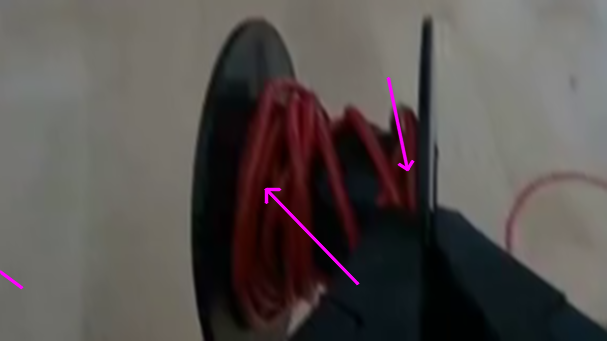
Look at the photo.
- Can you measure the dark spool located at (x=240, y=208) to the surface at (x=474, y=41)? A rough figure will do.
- 10 in
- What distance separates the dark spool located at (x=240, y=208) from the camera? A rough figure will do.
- 5 in
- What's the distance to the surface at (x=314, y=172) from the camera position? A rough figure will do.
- 5 in
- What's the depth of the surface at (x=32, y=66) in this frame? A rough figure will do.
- 12 in
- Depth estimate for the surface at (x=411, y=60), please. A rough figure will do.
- 13 in
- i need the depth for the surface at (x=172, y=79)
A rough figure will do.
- 12 in
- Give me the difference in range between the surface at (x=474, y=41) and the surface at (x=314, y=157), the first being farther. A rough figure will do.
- 8 in
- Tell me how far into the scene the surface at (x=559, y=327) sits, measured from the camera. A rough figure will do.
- 3 in
